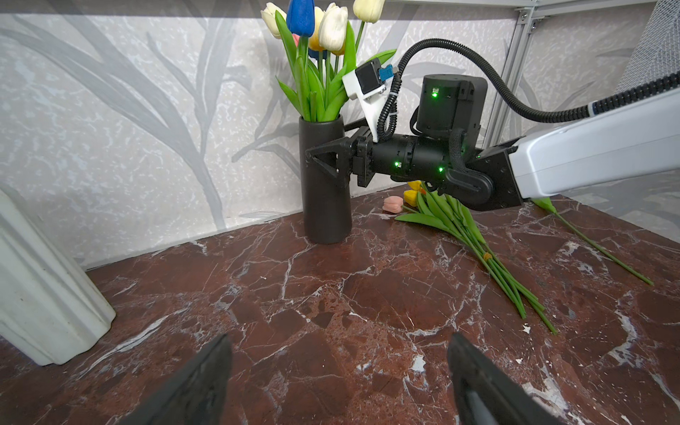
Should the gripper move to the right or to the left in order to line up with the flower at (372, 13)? Right.
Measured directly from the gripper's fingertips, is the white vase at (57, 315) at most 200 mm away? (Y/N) N.
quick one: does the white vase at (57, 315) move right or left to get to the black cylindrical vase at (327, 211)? Right.
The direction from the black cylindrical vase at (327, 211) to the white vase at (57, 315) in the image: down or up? Down.
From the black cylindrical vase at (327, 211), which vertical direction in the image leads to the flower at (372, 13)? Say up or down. Up.
